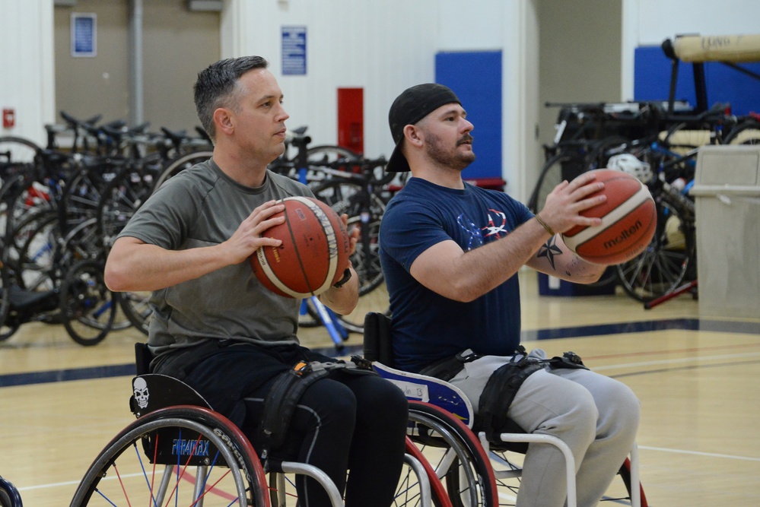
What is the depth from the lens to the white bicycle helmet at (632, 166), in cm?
1511.1
